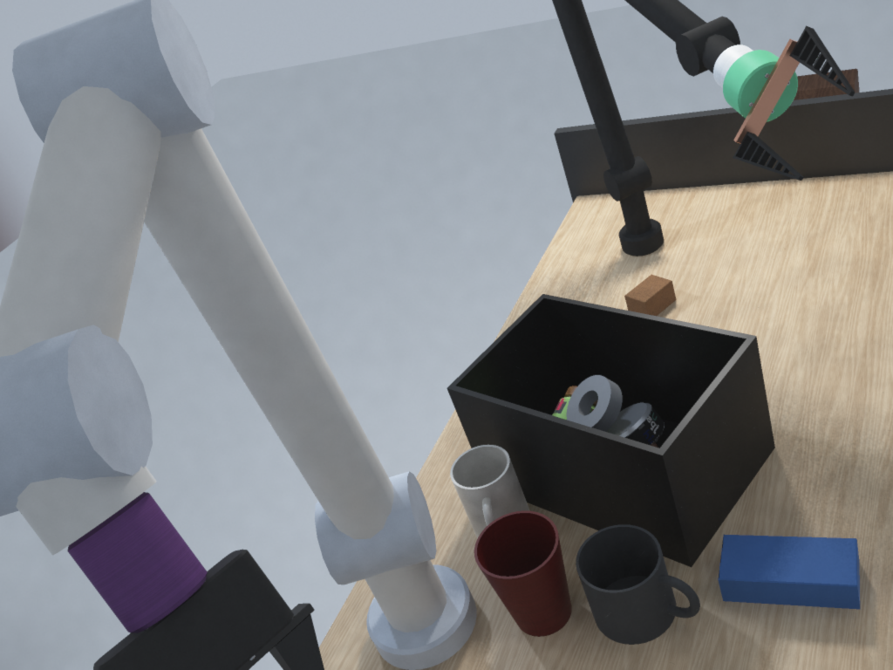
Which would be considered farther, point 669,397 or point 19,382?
point 669,397

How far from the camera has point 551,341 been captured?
4.119 feet

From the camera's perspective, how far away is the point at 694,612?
0.936 meters

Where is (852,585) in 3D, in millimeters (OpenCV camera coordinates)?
(390, 241, 903)

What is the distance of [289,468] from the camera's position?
2943mm

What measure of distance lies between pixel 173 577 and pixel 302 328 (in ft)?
0.955

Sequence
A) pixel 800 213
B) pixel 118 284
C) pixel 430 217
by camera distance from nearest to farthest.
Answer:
pixel 118 284
pixel 800 213
pixel 430 217

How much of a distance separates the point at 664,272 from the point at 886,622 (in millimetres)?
703

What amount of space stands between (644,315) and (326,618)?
1.566 meters

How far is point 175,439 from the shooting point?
3285 mm

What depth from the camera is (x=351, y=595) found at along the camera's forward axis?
114.7cm

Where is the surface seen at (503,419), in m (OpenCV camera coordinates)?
(0.066, 0.098, 1.091)

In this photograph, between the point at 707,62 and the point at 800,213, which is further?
the point at 800,213

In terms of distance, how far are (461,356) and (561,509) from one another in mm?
2013

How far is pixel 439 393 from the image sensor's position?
301.0cm

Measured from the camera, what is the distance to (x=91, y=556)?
1.792ft

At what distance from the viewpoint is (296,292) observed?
3884mm

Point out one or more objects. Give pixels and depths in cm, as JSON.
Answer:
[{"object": "block", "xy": [790, 570], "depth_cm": 93.7}, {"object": "mug", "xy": [492, 495], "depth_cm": 107.4}]
